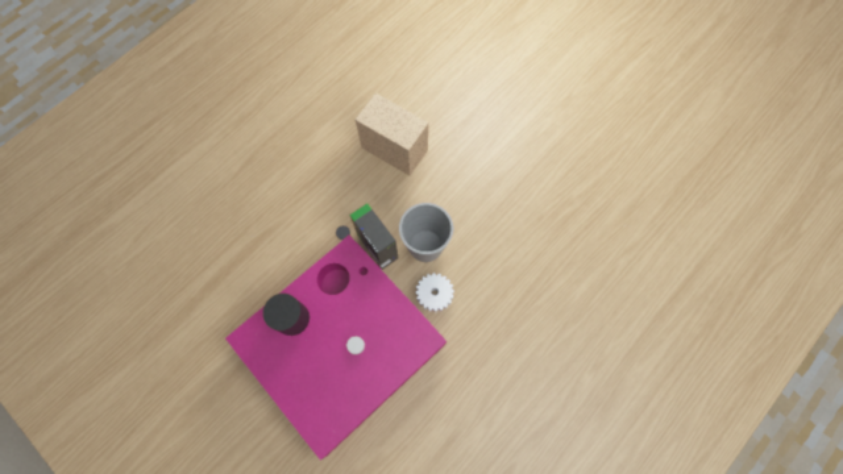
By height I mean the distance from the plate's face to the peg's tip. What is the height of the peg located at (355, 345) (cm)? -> 0.9 cm.
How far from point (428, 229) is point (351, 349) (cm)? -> 19.9 cm.
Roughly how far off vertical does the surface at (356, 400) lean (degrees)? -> 90°.
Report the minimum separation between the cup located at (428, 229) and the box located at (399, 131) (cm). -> 7.5 cm.
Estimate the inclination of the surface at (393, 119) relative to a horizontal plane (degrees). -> 0°.
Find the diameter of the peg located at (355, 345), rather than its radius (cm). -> 2.0 cm.
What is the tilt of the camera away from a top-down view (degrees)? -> 18°.
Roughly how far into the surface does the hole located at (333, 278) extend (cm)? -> 3.6 cm.
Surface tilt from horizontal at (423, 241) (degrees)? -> 0°.
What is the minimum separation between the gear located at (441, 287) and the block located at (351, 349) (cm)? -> 1.0 cm.
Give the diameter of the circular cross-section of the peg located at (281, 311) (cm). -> 4.3 cm.
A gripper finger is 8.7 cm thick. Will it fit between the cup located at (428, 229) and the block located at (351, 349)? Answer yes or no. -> No.
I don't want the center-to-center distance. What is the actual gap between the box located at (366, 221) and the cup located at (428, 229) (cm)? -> 0.8 cm.
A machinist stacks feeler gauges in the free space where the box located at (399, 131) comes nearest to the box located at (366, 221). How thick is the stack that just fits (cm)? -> 9.1 cm.
